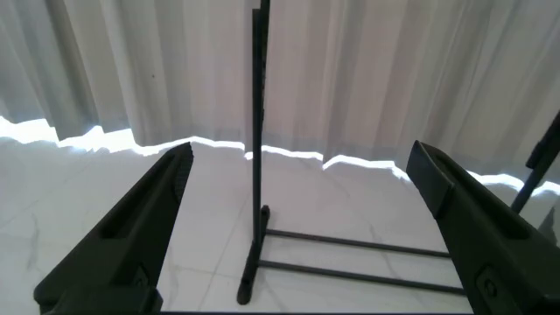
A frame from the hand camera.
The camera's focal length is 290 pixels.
Prompt: Quick one: pixel [199, 44] nearer the lens than pixel [90, 201]? Return a boolean.
Response: False

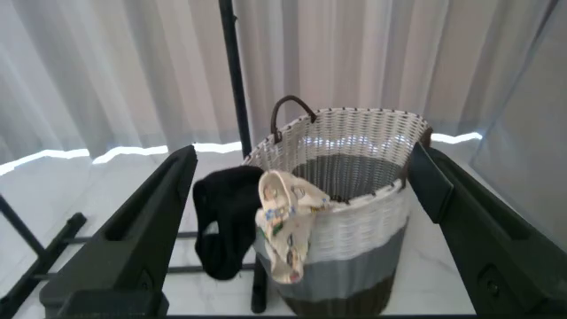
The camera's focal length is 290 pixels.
Prompt: Quick one: pixel [143, 100] nearer the lens than pixel [359, 156]? Return a boolean.
Response: False

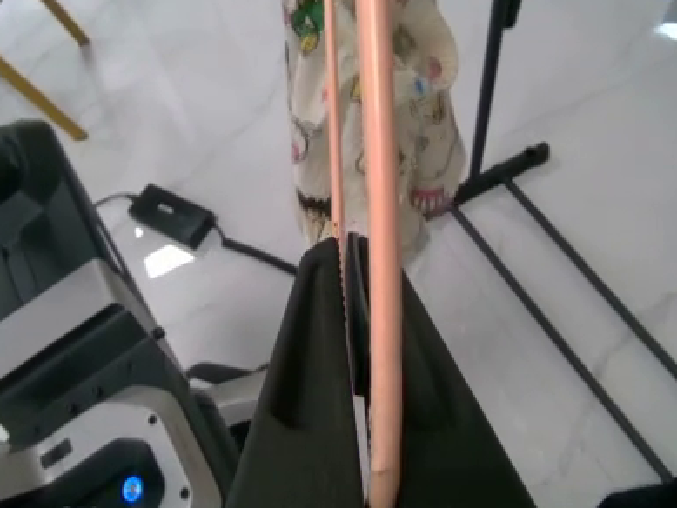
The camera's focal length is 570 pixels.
Prompt: Quick one: pixel [63, 103] nearer the lens than pixel [653, 274]? Return a boolean.
Response: False

